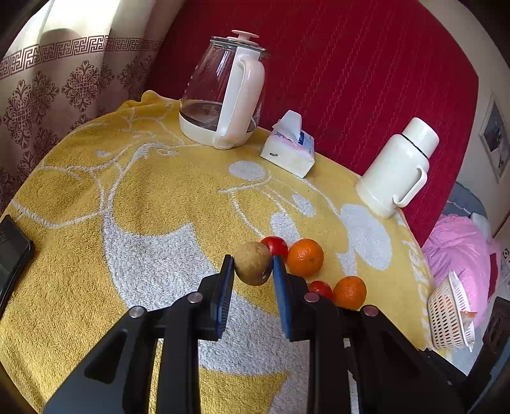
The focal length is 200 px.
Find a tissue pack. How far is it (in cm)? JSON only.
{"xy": [288, 154], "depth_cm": 33.3}
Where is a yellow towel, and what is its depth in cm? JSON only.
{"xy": [143, 207], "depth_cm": 18.1}
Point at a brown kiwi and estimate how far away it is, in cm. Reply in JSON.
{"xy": [253, 266], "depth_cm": 11.5}
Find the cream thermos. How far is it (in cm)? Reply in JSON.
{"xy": [398, 169], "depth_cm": 32.5}
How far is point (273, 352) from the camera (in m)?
0.13
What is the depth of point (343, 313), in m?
0.07
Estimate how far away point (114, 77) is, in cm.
41.4
